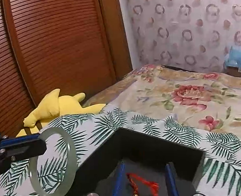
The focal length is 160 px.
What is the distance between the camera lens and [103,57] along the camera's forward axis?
4.251ft

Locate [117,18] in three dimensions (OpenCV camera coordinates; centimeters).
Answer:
(-7.3, -111.0, 204.1)

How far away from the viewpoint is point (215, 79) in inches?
40.91

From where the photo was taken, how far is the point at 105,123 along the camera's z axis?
611 millimetres

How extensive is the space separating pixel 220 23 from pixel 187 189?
192.9 cm

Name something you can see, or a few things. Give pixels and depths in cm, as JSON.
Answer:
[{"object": "black box", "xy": [146, 158], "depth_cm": 21.2}]

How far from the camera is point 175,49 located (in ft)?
6.281

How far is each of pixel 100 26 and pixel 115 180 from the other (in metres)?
1.300

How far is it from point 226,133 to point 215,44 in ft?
4.696

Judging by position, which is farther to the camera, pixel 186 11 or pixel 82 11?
pixel 186 11

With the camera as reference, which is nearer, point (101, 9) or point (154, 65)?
point (101, 9)

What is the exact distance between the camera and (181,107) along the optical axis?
0.839m

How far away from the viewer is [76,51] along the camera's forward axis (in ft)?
3.570

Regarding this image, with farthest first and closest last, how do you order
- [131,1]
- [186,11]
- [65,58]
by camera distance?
[131,1]
[186,11]
[65,58]

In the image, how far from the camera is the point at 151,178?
19.8 cm

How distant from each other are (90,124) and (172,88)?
83.5 centimetres

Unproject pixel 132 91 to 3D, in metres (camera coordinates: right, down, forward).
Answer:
(0.077, -0.043, 1.097)

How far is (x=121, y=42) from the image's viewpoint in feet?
7.104
